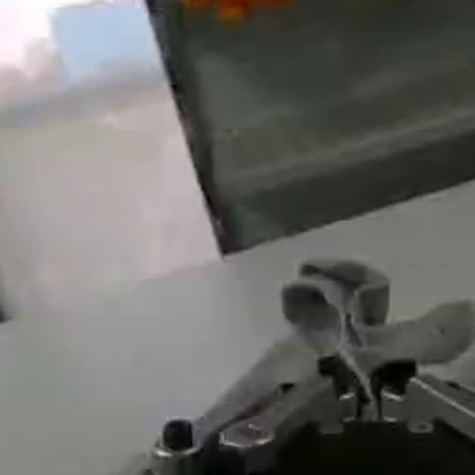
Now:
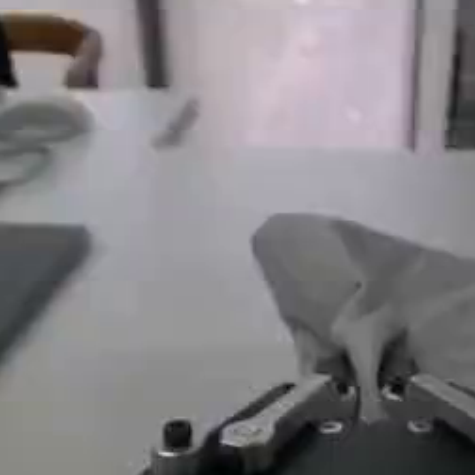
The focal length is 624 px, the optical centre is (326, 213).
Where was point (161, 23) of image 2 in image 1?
out of view
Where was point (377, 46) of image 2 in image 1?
[175, 161]
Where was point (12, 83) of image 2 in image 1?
out of view
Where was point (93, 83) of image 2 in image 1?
out of view
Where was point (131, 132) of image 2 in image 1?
out of view
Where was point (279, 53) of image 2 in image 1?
[84, 195]
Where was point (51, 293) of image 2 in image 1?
out of view
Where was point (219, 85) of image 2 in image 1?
[34, 243]
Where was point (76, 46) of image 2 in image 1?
out of view
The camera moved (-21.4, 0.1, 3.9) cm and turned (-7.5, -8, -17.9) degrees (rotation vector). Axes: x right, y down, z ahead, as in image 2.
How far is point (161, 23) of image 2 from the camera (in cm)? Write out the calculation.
Same point in image 1: out of view, so can't triangulate
Depth ~ 167.5 cm
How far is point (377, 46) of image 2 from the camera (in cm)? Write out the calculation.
Same point in image 1: (175, 161)
Lens distortion: small
Corrected for the turn = (175, 161) rotated by (7.5, 8, 17.9) degrees = (297, 50)
Parallax in x = 297 - 377 = -80 px
Pixels from centre = 297 - 326 = -29 px
Depth = (focal length * move right - pixels from centre * move ahead) / parallax = (624 * (-21.4) - (-29) * 3.9) / (-80) = (-13353.6 - (-113.1)) / (-80) = -13240.5 / (-80) = 165.5 cm
